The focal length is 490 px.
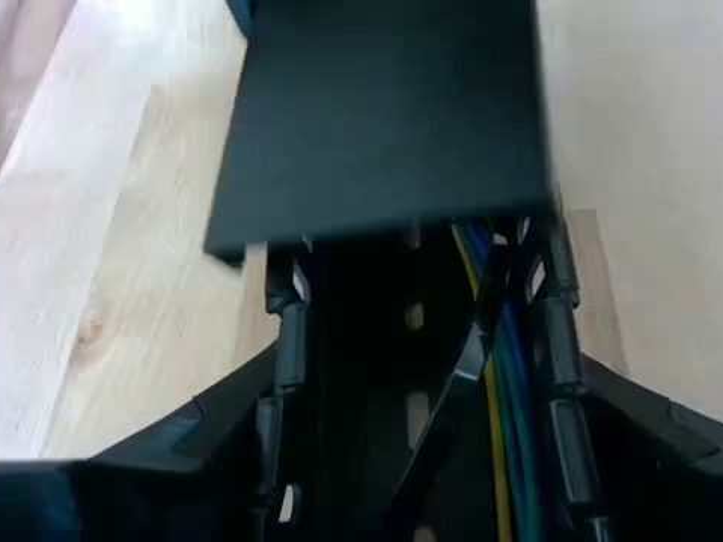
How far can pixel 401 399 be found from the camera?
105mm

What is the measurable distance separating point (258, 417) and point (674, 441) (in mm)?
57

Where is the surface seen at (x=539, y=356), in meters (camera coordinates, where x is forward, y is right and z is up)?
(0.073, 0.027, -0.013)

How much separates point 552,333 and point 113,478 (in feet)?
0.193

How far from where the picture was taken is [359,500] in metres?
0.095

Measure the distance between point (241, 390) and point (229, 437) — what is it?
0.015 meters

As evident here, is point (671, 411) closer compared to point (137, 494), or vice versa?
point (137, 494)

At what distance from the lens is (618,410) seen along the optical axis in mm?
70

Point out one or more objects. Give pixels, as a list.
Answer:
- cables (497, 375)
- flat black cover (383, 122)

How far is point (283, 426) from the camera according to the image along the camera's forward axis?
71 mm

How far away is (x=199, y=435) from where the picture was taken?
0.210 ft

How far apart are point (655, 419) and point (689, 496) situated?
0.013 meters

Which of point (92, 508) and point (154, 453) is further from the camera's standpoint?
point (154, 453)

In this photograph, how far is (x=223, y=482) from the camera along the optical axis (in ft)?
0.200

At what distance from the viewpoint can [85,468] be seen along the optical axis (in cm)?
3.7

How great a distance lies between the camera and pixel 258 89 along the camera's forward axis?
0.088 meters

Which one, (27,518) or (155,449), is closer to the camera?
(27,518)

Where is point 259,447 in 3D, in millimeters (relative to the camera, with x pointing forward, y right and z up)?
(71, -15, -26)
